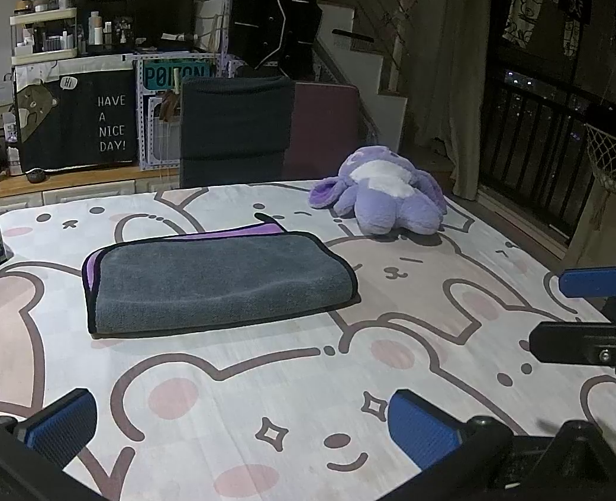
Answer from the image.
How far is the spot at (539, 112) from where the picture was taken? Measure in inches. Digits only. 102.8
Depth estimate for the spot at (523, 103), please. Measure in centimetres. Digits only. 270.2
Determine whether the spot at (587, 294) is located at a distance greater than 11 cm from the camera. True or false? True
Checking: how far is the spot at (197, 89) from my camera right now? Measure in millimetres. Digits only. 1217
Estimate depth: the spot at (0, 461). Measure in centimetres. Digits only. 6.2
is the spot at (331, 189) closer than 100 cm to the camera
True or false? True
